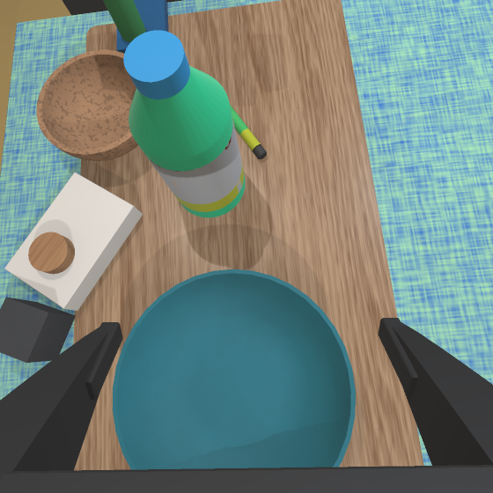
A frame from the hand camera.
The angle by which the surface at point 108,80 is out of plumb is 35°.
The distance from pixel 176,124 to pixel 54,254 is 15.9cm.
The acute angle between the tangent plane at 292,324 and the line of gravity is 51°.
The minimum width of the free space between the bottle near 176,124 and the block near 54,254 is 3.4cm.
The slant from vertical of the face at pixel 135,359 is 36°.
